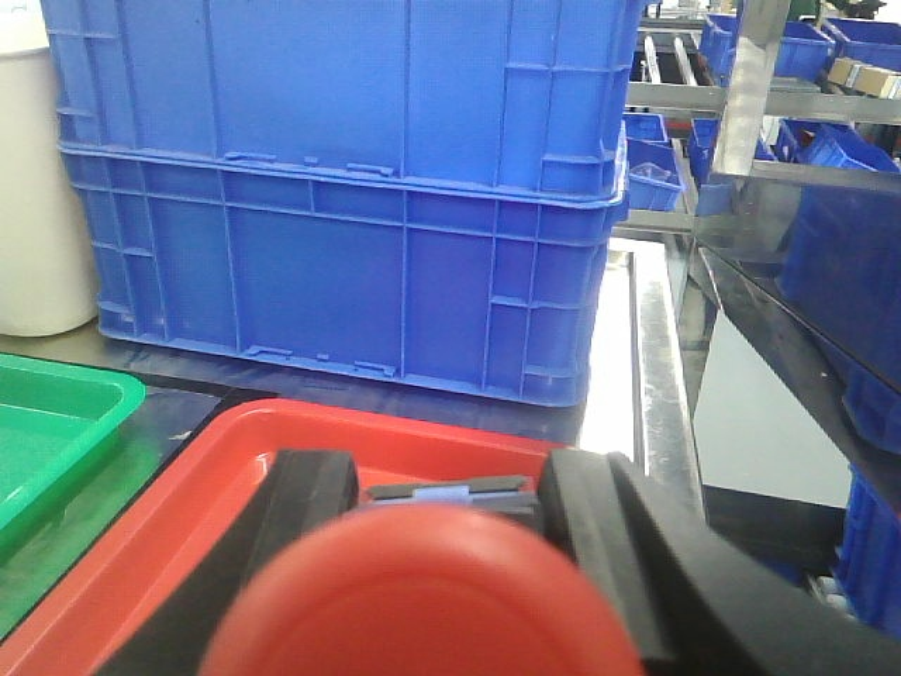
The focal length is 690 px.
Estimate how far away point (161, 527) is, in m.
0.372
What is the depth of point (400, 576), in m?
0.068
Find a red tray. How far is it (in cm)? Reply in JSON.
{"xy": [161, 538], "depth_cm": 37.1}
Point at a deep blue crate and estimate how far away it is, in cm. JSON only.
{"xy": [445, 95], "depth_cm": 44.1}
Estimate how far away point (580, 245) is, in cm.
45.4
